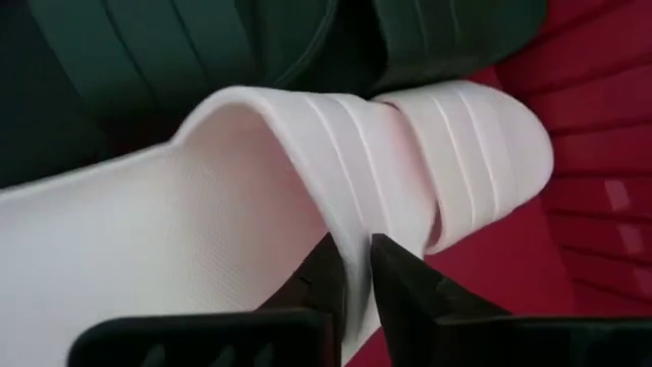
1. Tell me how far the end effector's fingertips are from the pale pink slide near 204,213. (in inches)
About 2.4 inches.
